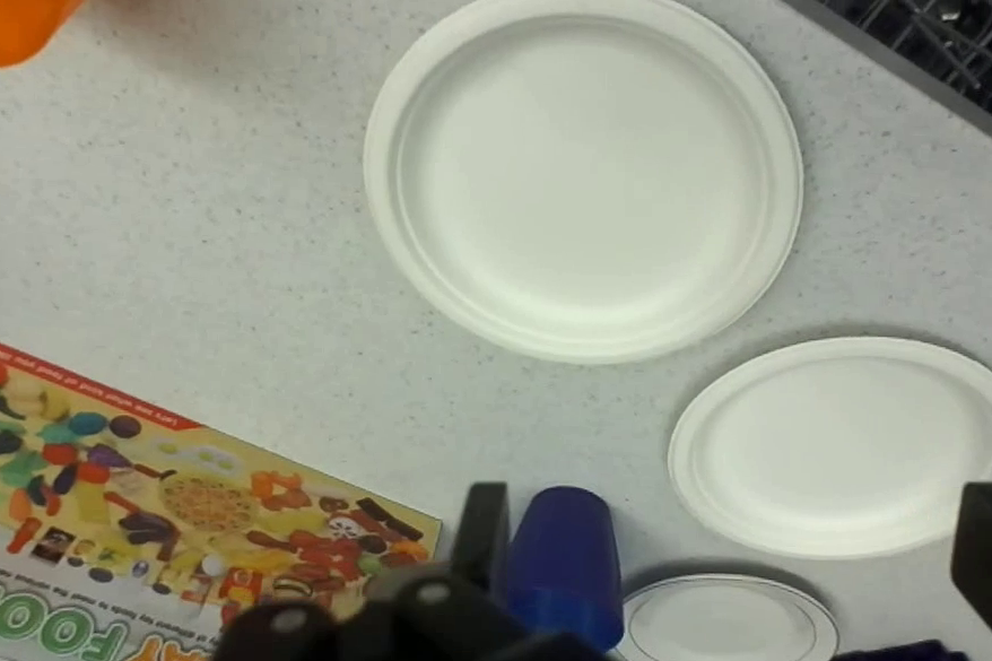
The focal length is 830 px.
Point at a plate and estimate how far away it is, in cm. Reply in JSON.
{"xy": [584, 159], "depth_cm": 34.4}
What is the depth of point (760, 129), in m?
0.325
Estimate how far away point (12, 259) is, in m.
0.420
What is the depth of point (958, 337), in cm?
38.8
